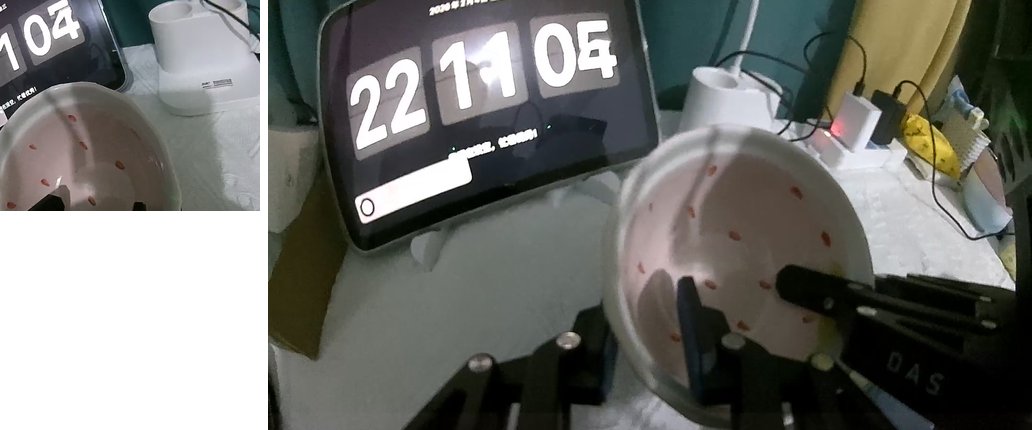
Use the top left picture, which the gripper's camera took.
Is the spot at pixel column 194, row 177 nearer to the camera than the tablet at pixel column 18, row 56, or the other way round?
spot at pixel column 194, row 177
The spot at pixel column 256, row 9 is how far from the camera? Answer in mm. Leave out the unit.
212
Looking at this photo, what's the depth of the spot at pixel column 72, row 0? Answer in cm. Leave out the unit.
21
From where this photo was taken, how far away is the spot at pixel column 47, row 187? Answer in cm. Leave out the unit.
14
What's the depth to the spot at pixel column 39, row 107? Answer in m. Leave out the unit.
0.13
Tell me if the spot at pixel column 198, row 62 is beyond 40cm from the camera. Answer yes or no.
No.
